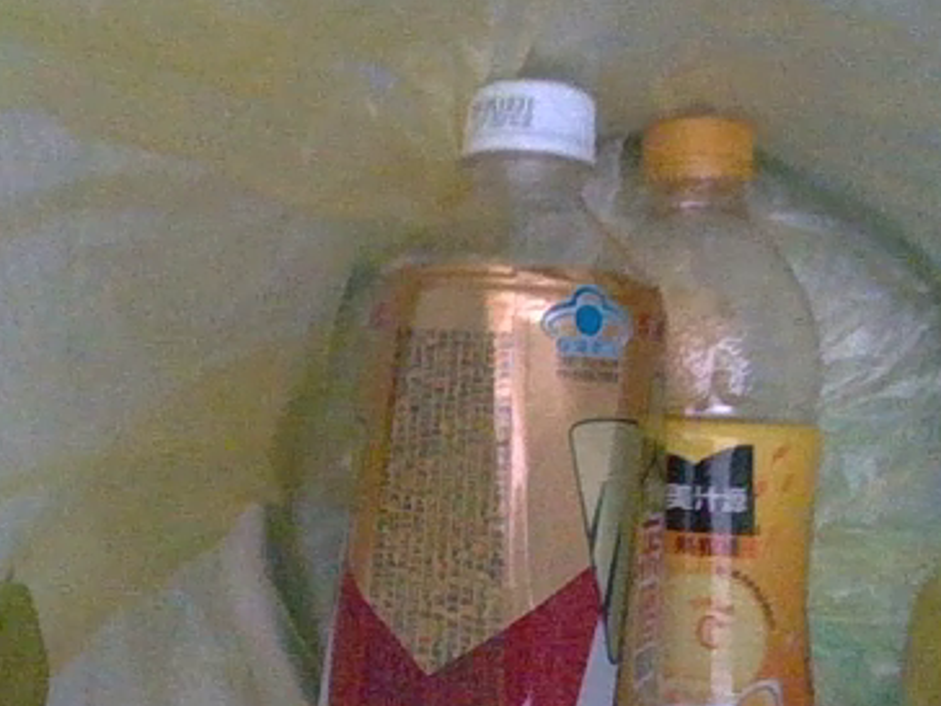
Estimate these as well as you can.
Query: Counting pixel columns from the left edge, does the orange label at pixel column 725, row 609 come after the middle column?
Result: yes
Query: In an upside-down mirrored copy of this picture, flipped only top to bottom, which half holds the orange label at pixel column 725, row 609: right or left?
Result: right
